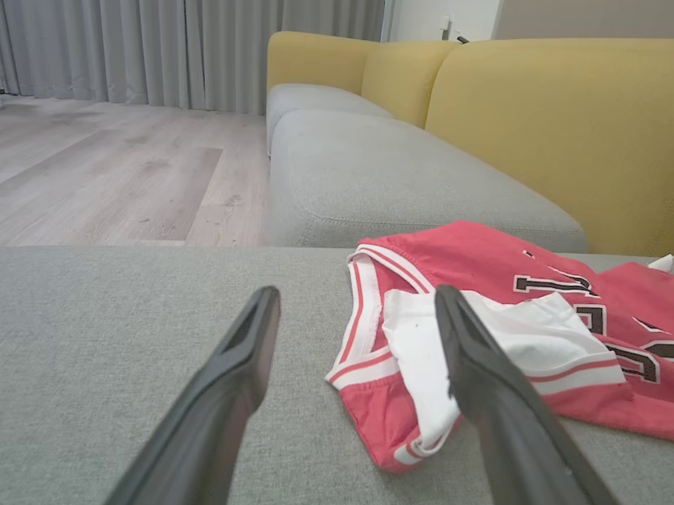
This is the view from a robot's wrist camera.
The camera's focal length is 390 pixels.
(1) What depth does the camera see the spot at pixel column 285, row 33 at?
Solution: 2.721 metres
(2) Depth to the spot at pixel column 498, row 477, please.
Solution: 0.068 metres
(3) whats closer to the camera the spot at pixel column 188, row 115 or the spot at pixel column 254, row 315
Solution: The spot at pixel column 254, row 315
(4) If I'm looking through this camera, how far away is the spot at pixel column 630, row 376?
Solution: 0.228 metres
